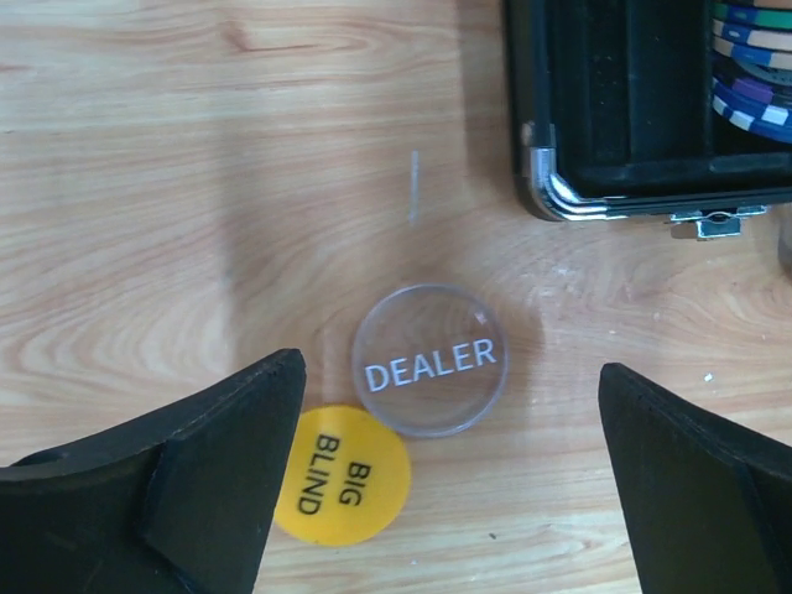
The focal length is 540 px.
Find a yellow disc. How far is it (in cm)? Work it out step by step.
Position in the image: (345, 482)
Endpoints: (330, 546), (365, 411)
Apparent size = sqrt((365 - 330)^2 + (546 - 411)^2) = 139 px
True size ≈ 4.8 cm
Distance = focal length * true size / apparent size = 540 * 4.8 / 139 = 18.6 cm
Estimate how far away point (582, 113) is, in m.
0.160
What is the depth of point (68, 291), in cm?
15.8
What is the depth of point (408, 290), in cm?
17.1
